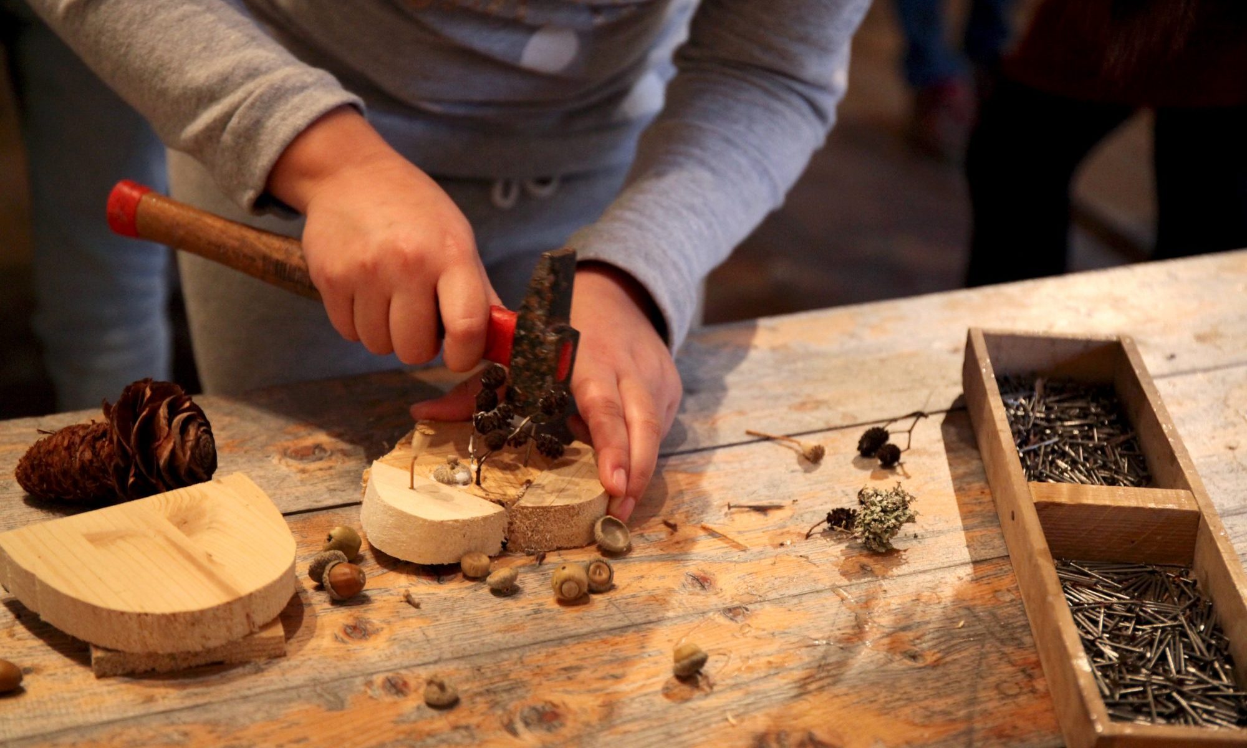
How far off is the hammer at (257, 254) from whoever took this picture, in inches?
I'd say 32.9 inches.
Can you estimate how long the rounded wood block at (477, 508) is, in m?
around 0.121 meters
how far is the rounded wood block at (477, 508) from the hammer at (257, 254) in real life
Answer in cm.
Roughly 19.8 centimeters in a straight line.
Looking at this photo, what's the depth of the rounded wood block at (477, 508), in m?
Estimated at 0.758 meters.
